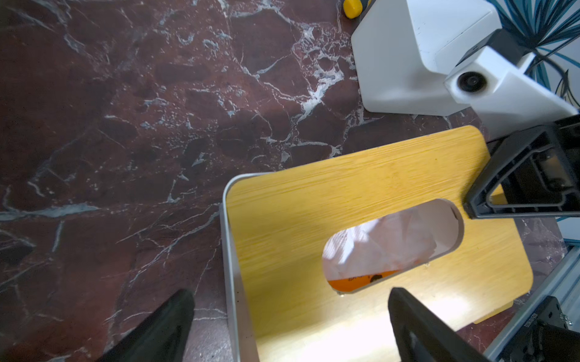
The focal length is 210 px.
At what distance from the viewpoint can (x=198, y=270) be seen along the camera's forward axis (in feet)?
0.627

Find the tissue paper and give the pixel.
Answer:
[394,239]

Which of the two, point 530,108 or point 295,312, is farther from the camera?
point 530,108

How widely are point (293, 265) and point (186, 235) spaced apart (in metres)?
0.120

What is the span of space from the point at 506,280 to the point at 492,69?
0.150 m

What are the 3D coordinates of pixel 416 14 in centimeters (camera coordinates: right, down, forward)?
(18.6, -23.1, 30.2)

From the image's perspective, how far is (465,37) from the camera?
34.3 centimetres

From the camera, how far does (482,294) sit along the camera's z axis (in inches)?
5.66

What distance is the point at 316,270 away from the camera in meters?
0.125

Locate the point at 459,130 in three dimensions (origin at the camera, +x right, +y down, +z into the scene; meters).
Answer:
(0.136, -0.038, 0.164)

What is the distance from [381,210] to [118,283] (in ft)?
0.701

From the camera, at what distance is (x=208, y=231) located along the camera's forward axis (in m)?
0.199

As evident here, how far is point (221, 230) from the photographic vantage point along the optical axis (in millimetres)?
203

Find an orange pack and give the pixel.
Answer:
[353, 281]

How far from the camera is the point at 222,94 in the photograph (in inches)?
8.96

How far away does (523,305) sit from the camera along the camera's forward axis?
0.374 m

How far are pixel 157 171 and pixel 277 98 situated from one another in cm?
15.2

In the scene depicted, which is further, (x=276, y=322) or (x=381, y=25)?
(x=381, y=25)

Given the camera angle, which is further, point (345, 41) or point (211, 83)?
point (345, 41)
